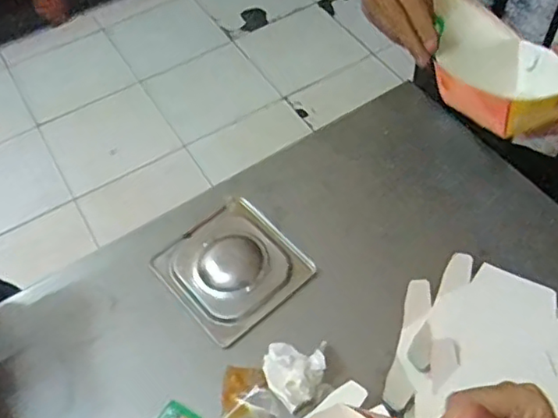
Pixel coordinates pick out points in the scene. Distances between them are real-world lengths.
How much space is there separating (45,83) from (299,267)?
5.934 ft

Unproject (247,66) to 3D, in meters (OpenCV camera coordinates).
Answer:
(-0.115, -0.513, 2.161)

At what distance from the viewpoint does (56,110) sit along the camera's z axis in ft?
7.166

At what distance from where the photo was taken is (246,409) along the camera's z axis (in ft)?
2.303

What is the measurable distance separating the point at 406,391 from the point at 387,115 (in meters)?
0.402

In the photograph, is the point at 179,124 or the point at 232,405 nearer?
the point at 232,405

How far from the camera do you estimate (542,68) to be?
592 mm

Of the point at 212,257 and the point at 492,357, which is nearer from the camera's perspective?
the point at 492,357

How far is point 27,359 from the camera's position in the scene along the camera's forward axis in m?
0.784

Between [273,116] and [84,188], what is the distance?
2.250 ft

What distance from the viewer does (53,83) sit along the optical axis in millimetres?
2284

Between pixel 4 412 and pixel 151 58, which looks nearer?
pixel 4 412

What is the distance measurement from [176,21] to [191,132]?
0.656 meters

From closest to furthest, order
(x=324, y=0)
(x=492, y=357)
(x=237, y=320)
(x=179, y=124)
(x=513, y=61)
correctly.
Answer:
(x=513, y=61) → (x=492, y=357) → (x=237, y=320) → (x=179, y=124) → (x=324, y=0)

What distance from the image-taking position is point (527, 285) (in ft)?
2.341

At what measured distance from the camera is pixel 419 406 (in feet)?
2.183

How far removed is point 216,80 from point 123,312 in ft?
4.822

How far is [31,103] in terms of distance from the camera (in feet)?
7.290

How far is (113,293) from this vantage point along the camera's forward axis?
82.0 cm

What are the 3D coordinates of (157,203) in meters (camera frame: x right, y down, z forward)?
(-0.416, -0.017, 2.069)

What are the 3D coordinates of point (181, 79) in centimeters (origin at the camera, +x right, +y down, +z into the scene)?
(-34.5, -45.8, 213.8)

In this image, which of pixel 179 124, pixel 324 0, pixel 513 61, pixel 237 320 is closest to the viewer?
pixel 513 61

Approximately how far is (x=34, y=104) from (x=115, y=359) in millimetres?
1688
